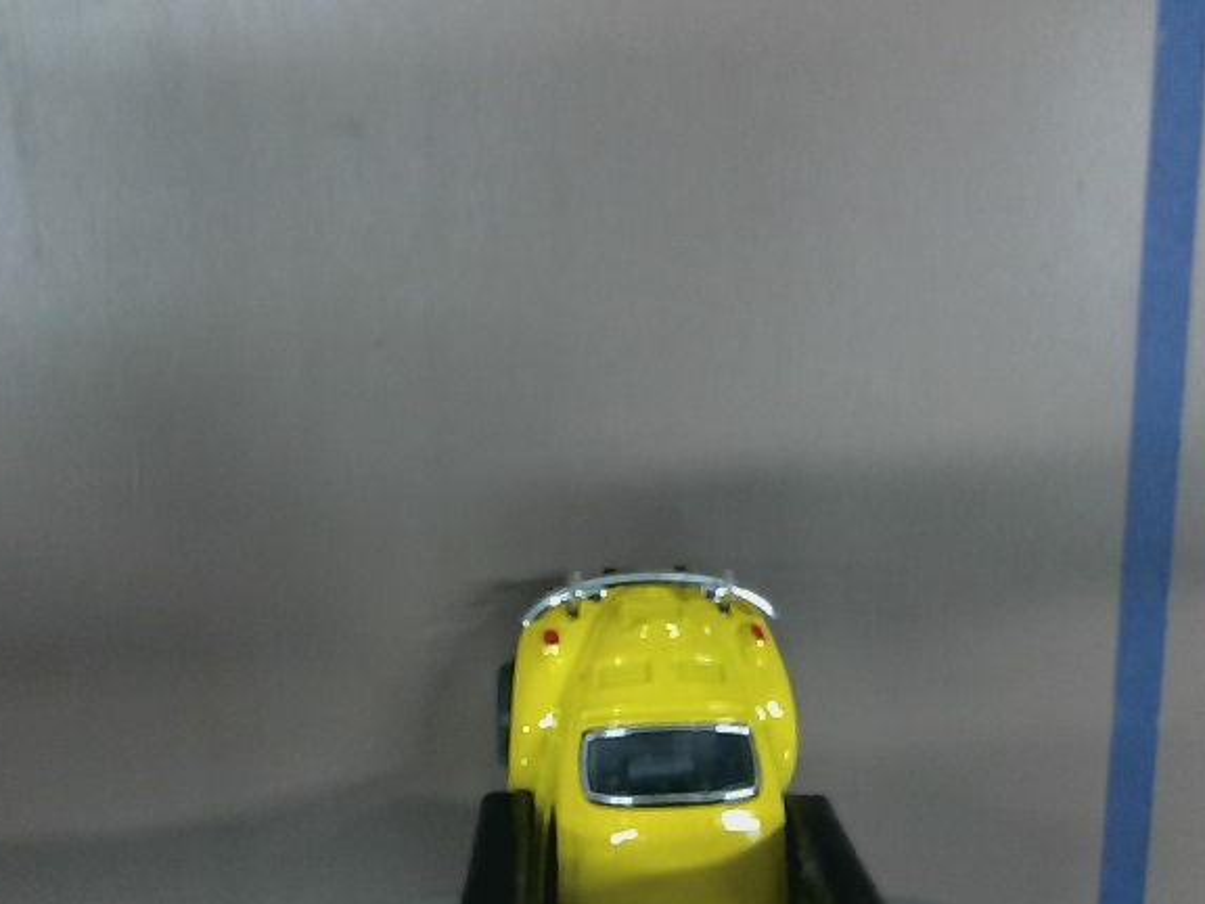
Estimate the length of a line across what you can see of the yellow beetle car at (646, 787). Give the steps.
Real span ≈ 4.2 cm
Edge pixels: (511, 787), (785, 787)
Apparent span = 785 − 511 = 274 px
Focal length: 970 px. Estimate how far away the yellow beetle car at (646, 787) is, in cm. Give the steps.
Depth = focal length × real span / apparent span = 970 × 4.2 / 274 = 14.9 cm
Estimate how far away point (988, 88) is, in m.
0.164
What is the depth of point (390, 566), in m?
0.167
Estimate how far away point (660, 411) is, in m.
0.167
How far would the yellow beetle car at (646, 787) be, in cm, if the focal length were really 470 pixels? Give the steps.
Depth = focal length × real span / apparent span = 470 × 4.2 / 274 = 7.2 cm
